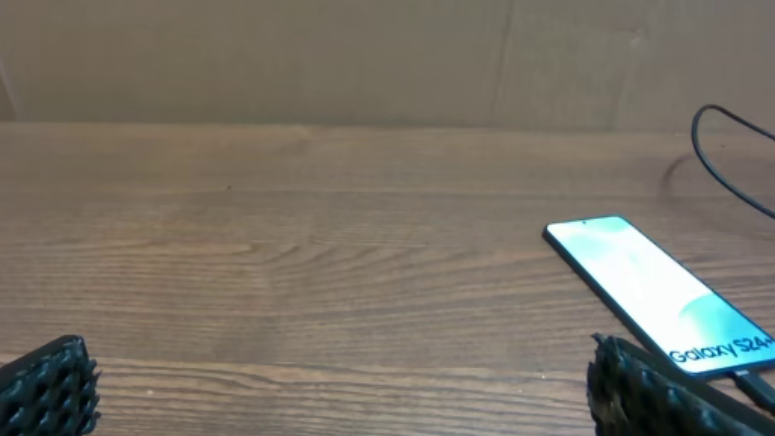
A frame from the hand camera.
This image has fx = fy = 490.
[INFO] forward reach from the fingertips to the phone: 185 millimeters.
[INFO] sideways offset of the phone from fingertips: 232 millimeters right.
